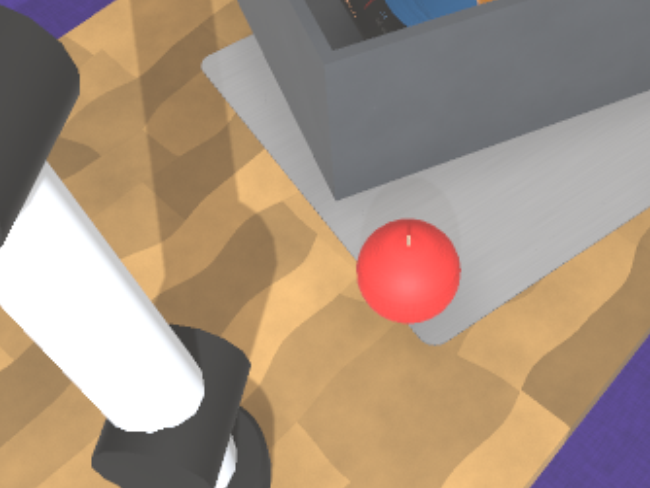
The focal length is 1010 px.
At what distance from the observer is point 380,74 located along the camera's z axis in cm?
75.2

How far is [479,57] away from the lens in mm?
779

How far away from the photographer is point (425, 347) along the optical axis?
0.786 metres

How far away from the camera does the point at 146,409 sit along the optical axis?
0.583m

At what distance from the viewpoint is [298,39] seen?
77.6 cm
